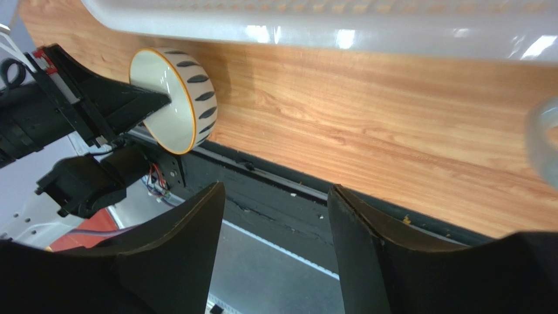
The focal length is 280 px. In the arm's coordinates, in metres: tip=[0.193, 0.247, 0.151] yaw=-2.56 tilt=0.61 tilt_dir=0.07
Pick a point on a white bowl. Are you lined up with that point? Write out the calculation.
White bowl: pixel (173, 69)
Where the gripper would land if lowered straight down: (358, 98)
Gap right in the picture ≈ -0.157 m
Gap up in the picture ≈ 0.020 m
Picture right, in the arm's axes = (cos(yaw), sin(yaw)) = (cos(-2.56), sin(-2.56)) = (-0.836, -0.549)
Picture up, in the arm's axes = (-sin(yaw), cos(yaw)) = (0.549, -0.836)
Move = gap right * picture right + gap up * picture up = -0.157 * (-0.836, -0.549) + 0.020 * (0.549, -0.836) = (0.142, 0.069) m
Target = tip + move = (0.193, 0.247) + (0.142, 0.069) = (0.335, 0.316) m
Distance to move = sqrt(0.142^2 + 0.069^2) = 0.158 m
Lined up (within 0.02 m)? 0.158 >= 0.02, so no
